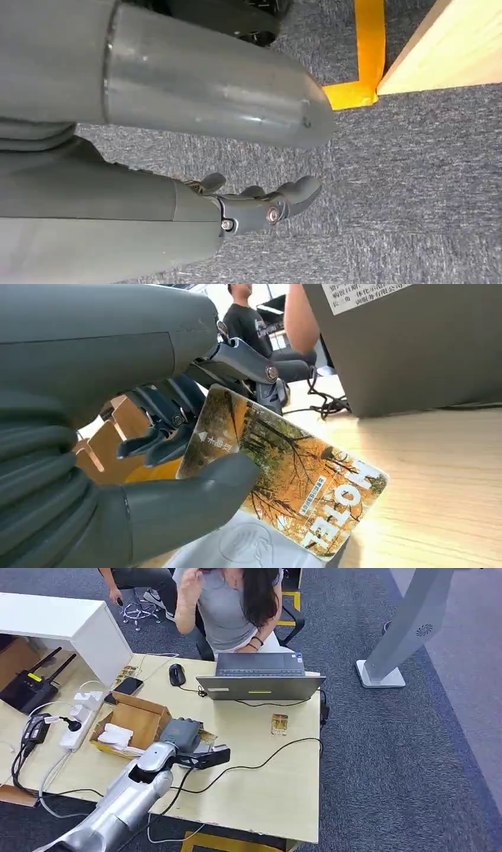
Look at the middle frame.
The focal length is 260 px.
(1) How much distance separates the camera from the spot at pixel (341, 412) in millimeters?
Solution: roughly 321 millimetres
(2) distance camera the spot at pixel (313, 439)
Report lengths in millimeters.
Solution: roughly 140 millimetres
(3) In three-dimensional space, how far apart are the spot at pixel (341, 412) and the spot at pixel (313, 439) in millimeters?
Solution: roughly 198 millimetres
